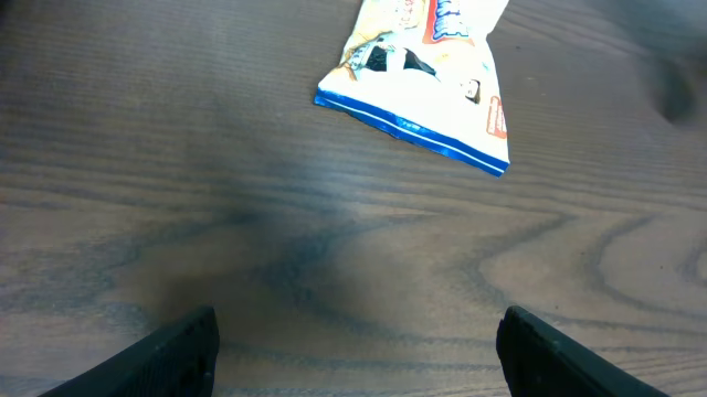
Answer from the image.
Looking at this photo, what's the depth of the spot at (x=556, y=296)? No need to be exact. 23 cm
What distance separates the spot at (x=590, y=64) from the camera? No need to be exact. 34 cm
Out of the spot at (x=671, y=222) and the spot at (x=77, y=105), which is closer in? the spot at (x=77, y=105)
When you look at this picture and think about how far things are from the camera, which would you say is nearer, the spot at (x=477, y=382) or the spot at (x=682, y=114)? the spot at (x=477, y=382)
What's the z-distance of the spot at (x=31, y=97) from the camera? No need to be exact. 18 cm
If you stretched a string from the spot at (x=671, y=222) straight to the spot at (x=556, y=296), how long would it be? No need to be exact. 15 cm
